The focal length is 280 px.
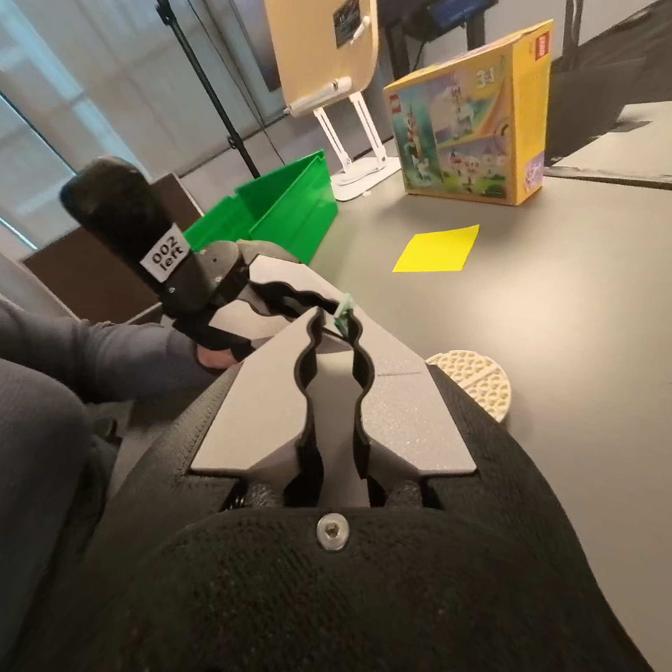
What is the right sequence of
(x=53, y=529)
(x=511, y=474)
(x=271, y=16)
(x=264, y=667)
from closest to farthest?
(x=264, y=667), (x=511, y=474), (x=53, y=529), (x=271, y=16)

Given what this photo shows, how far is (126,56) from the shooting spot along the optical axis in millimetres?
2016

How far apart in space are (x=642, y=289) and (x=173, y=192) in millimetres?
2971

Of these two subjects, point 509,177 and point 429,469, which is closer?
point 429,469

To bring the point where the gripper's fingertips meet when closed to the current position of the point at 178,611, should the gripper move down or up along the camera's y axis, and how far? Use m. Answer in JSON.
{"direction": "down", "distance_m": 0.054}

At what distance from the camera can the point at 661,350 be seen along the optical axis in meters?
0.164

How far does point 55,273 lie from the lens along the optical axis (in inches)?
93.77

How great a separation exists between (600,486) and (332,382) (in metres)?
0.176

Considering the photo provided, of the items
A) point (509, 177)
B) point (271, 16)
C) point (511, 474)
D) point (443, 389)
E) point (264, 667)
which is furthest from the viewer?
point (271, 16)

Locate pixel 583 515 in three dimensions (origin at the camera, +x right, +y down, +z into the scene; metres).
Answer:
(0.115, 0.083, 0.131)

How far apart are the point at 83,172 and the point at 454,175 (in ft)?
1.227

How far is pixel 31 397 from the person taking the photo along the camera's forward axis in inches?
9.00

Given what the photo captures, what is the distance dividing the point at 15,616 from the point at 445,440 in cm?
30.4

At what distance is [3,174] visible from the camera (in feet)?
7.162

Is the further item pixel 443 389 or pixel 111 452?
pixel 111 452

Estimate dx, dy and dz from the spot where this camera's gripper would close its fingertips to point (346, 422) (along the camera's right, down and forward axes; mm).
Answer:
(8, 80, 63)

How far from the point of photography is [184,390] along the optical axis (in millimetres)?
332

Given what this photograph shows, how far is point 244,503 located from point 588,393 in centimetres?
19.7

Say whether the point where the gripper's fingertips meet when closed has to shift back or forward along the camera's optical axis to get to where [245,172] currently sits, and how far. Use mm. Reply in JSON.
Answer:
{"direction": "forward", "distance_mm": 2419}

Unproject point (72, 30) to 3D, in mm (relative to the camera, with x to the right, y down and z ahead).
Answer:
(-1761, -2047, 1888)

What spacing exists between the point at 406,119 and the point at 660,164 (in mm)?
270

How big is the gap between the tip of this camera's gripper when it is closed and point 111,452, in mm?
319

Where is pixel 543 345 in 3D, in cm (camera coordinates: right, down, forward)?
(14.4, 0.6, 19.6)

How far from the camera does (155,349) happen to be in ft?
0.988

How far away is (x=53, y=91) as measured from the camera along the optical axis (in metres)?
2.019

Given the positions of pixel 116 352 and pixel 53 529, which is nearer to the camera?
pixel 53 529

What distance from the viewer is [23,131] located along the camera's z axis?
208.9 centimetres
